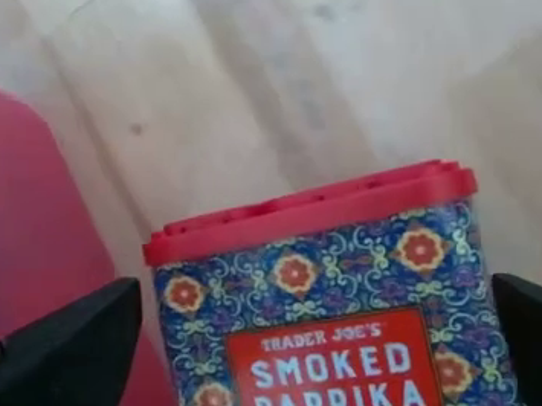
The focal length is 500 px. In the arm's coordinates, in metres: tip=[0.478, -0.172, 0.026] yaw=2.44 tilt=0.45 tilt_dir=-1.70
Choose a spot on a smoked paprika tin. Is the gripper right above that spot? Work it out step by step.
Smoked paprika tin: at (330, 330)
Spot straight below the gripper: (311, 293)
Gap right in the image ~ 0.007 m
Gap up in the image ~ -0.005 m
Image right, in the arm's axes = (cos(yaw), sin(yaw)) = (cos(2.44), sin(2.44)) = (-0.764, 0.645)
Image up, in the arm's axes = (-sin(yaw), cos(yaw)) = (-0.645, -0.764)
Move = gap right * image right + gap up * image up = 0.007 * (-0.764, 0.645) + (-0.005) * (-0.645, -0.764) = (-0.002, 0.008) m
Goal = tip + move = (0.478, -0.172) + (-0.002, 0.008) = (0.476, -0.164) m
Distance to move = sqrt((-0.002)**2 + 0.008**2) = 0.008 m
Lined up (within 0.02 m)? 0.008 < 0.02, so yes
